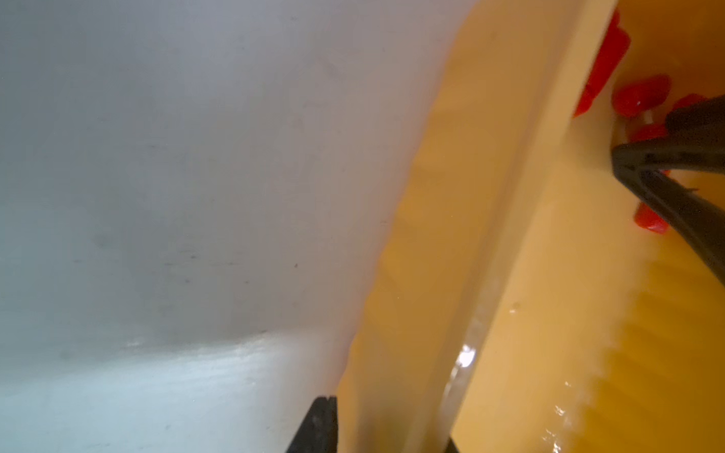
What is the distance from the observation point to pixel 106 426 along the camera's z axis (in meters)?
0.107

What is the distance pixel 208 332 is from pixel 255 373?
0.021 metres

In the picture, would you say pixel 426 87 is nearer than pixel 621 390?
Yes

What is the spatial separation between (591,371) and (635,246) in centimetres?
6.3

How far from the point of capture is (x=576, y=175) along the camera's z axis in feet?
0.446

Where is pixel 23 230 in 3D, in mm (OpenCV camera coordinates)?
(-84, 1, 88)

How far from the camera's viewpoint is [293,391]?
12.5cm

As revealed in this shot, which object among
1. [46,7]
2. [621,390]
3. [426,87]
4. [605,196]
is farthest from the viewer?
[621,390]

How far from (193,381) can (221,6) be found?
10.3cm

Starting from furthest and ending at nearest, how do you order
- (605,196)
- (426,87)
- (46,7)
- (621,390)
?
(621,390) > (605,196) > (426,87) > (46,7)

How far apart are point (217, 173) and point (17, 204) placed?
0.149 ft

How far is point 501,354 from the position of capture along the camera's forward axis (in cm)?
14.9

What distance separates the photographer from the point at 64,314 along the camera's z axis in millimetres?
96

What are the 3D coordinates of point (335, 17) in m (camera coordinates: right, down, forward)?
(-0.007, -0.055, 0.096)

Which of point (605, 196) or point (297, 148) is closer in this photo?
point (297, 148)

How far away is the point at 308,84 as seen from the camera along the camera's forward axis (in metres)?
0.098

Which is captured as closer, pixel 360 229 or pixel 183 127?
pixel 183 127

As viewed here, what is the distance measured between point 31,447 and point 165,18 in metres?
0.117

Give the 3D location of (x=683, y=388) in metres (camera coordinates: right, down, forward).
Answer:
(0.144, 0.068, 0.149)

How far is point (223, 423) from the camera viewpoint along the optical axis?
0.120m

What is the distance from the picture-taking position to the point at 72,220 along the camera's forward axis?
0.090 m

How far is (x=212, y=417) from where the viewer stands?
0.118 m
